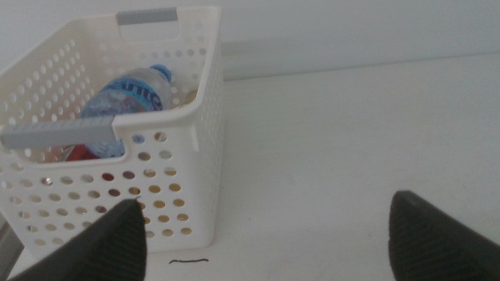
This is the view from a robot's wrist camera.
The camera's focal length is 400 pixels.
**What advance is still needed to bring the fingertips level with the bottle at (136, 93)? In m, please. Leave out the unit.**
0.257

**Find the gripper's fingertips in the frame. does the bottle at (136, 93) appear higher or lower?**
higher

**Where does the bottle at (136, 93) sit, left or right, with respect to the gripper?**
left

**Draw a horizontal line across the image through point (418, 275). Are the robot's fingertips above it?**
yes

